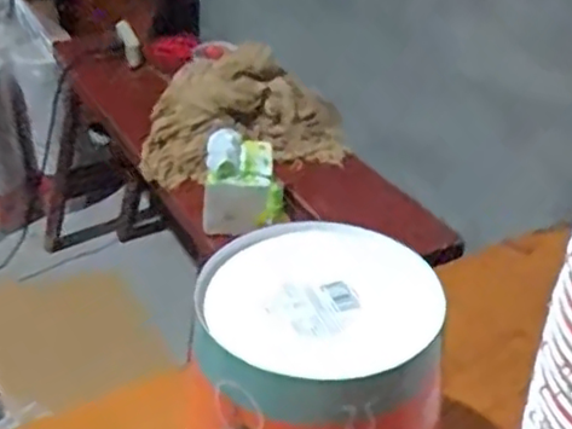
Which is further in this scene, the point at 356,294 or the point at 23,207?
the point at 23,207

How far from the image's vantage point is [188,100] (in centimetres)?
121.6

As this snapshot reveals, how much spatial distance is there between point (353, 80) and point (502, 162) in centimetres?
37.1

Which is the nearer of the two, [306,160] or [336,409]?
[336,409]

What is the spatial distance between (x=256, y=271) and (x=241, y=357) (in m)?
0.062

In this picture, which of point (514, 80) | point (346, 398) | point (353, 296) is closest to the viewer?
point (346, 398)

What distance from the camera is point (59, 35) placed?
1712 millimetres

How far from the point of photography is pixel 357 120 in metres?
1.604

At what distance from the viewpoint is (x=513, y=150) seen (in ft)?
5.242

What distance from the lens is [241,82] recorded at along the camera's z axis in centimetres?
122.3

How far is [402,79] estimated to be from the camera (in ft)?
5.070

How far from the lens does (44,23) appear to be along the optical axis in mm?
1692

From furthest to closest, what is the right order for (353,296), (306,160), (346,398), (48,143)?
1. (48,143)
2. (306,160)
3. (353,296)
4. (346,398)

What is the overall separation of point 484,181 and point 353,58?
1.313 ft

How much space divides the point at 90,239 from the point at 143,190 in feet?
0.579

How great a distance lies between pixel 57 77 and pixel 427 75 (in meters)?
0.809

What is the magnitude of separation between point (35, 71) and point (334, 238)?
4.469ft

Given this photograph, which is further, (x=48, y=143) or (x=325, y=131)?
(x=48, y=143)

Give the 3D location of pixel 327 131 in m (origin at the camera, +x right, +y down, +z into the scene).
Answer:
(0.070, -0.142, 1.283)

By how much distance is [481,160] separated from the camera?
5.324ft

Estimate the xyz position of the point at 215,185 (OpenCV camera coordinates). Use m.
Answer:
(-0.095, -0.039, 1.023)

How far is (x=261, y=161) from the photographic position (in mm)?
1051

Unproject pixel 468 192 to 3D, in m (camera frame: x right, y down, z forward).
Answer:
(0.402, -0.048, 1.659)
